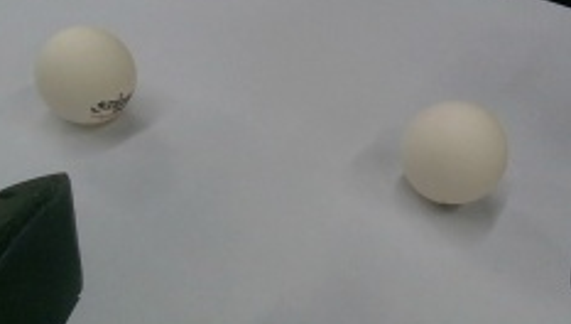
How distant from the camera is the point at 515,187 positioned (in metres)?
0.23

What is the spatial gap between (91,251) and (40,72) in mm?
79

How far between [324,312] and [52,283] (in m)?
0.11

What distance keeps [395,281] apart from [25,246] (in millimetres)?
138

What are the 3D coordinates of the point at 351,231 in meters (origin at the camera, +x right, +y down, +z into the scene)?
(0.024, 0.026, 0.197)

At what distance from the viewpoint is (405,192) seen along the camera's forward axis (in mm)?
219

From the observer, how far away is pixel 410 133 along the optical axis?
7.99 inches

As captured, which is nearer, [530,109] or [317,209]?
[317,209]

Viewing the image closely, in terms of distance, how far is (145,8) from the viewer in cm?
31.8

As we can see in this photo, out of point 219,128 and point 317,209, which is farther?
point 219,128

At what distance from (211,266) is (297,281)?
0.03m

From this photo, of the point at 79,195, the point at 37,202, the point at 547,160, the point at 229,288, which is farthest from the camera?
the point at 547,160

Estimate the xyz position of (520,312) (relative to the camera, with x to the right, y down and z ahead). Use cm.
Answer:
(7.8, 5.0, 17.9)

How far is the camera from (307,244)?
0.19m

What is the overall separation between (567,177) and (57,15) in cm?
27.6

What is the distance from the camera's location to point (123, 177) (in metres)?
0.20

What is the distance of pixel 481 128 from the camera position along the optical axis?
0.20 m

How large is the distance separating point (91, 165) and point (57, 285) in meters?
0.14

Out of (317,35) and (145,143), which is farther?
(317,35)

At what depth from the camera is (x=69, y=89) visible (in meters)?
0.20

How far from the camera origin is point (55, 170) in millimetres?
202

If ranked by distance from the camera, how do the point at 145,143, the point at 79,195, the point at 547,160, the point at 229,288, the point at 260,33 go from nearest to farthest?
1. the point at 229,288
2. the point at 79,195
3. the point at 145,143
4. the point at 547,160
5. the point at 260,33

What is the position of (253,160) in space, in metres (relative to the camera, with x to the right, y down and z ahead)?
(-0.013, -0.001, 0.222)
